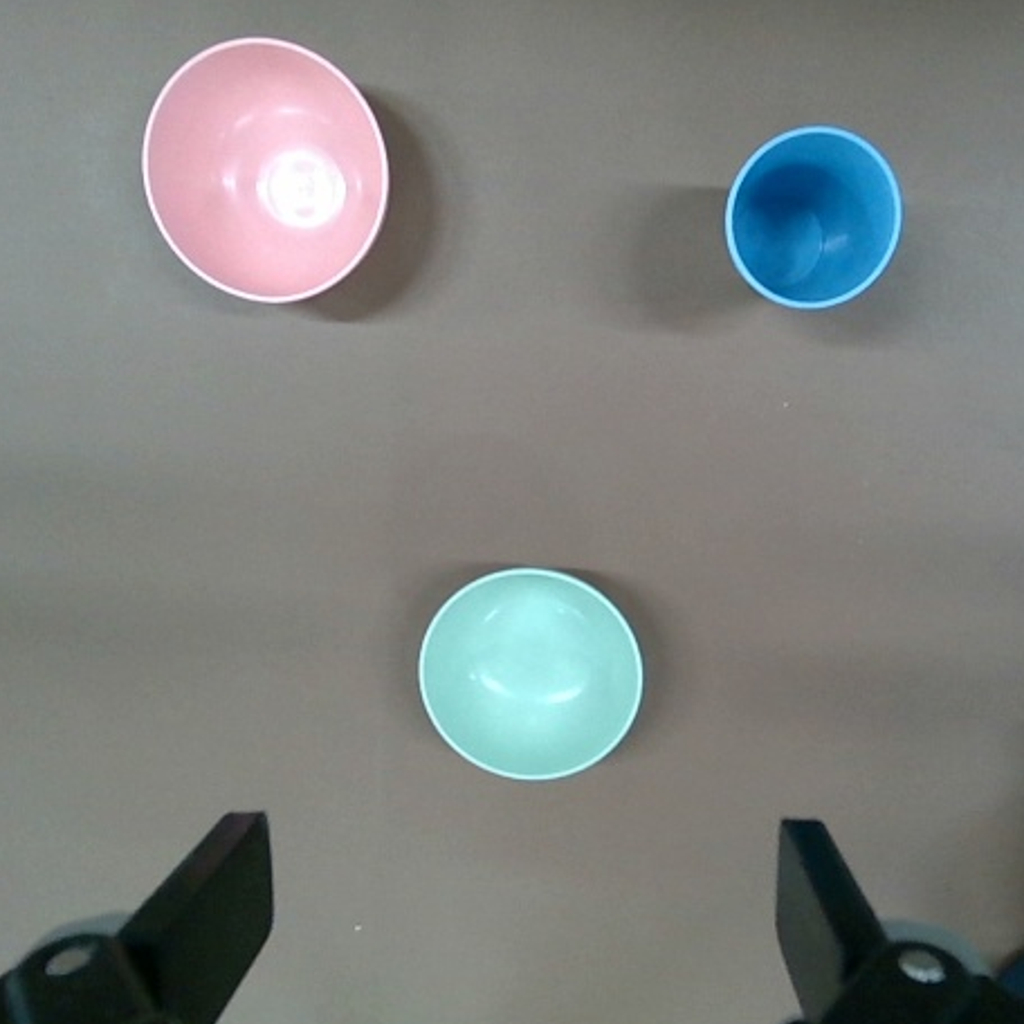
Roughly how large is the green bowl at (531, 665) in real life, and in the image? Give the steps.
Real size ≈ 13.9 cm
Edge pixels: (421, 673), (641, 673)
Size in the image = 641 - 421 = 220 px
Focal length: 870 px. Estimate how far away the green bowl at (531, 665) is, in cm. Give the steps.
Depth = focal length × real size / size in the image = 870 × 13.9 / 220 = 55.0 cm
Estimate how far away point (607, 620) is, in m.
0.552
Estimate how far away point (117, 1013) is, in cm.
9.6
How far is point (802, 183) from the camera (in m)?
0.476
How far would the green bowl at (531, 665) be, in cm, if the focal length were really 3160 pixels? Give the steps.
Depth = focal length × real size / size in the image = 3160 × 13.9 / 220 = 199.7 cm
